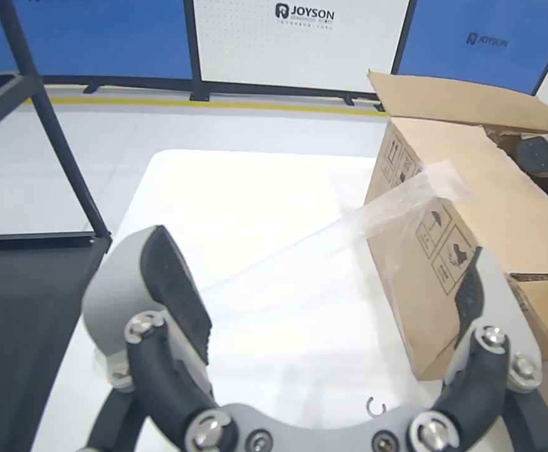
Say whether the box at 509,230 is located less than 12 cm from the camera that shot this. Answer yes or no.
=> No.
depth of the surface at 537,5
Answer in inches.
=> Estimated at 81.3 in.
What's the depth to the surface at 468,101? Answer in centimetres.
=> Roughly 36.5 cm.
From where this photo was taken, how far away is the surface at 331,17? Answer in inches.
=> I'd say 83.1 in.
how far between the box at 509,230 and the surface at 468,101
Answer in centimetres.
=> Best guess: 26.1 cm.
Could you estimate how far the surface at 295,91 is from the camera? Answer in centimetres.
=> 246.6 cm.
